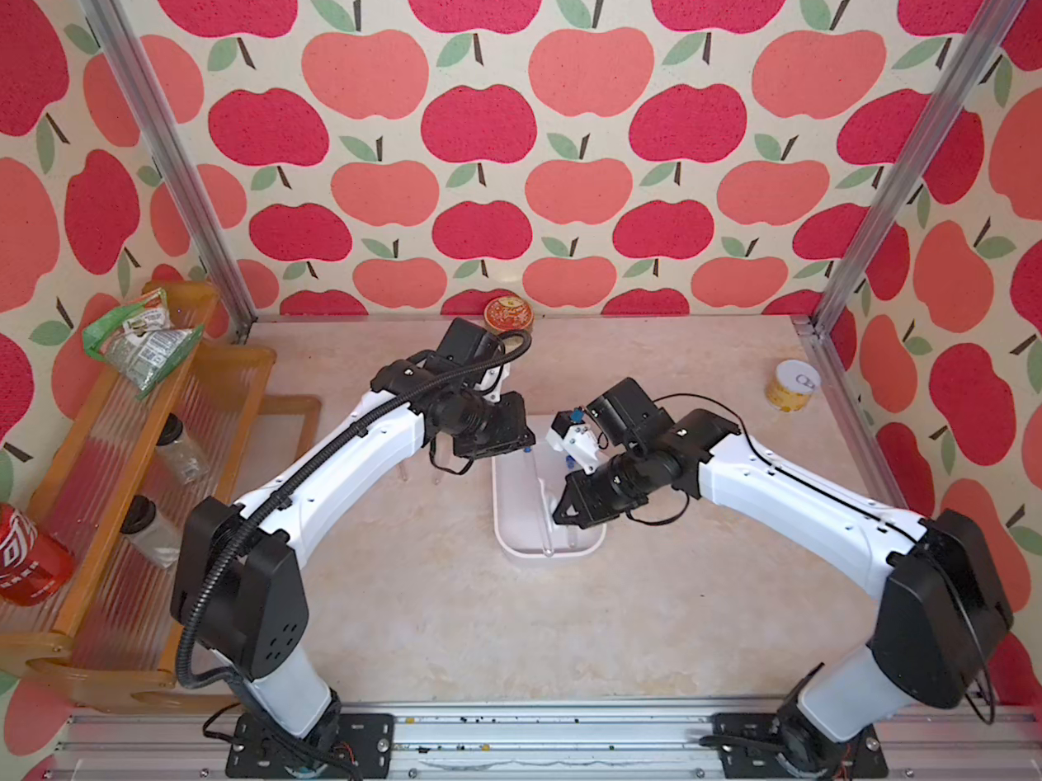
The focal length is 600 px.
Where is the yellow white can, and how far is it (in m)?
(793, 383), 1.053 m
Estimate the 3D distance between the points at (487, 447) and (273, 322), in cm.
71.0
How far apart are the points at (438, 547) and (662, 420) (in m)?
0.433
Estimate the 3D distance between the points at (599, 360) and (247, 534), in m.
0.824
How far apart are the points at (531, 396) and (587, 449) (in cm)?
35.2
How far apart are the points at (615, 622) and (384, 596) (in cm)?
33.4
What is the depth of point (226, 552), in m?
0.436
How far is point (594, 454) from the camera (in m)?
0.759
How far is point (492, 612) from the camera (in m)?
0.869
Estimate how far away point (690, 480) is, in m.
0.596
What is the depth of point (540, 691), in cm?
79.8
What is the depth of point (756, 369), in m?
1.152
